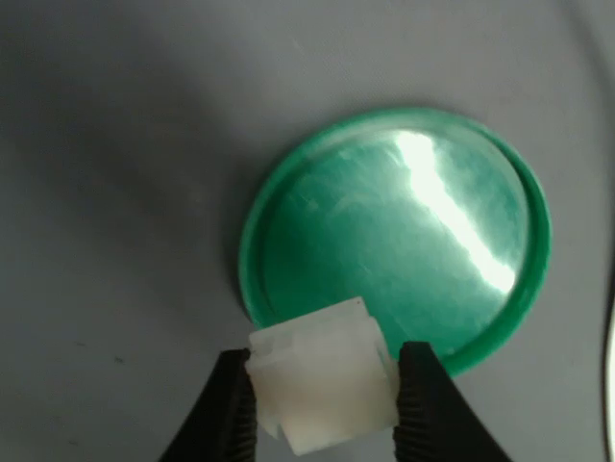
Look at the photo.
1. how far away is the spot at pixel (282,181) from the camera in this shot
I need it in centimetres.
roughly 17.1 cm
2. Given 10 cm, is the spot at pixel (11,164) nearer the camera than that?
no
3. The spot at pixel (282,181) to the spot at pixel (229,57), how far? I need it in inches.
roughly 1.5 in
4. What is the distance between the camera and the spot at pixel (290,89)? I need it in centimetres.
roughly 16.1 cm
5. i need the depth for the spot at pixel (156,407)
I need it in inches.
roughly 7.6 in
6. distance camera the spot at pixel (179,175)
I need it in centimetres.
roughly 16.7 cm
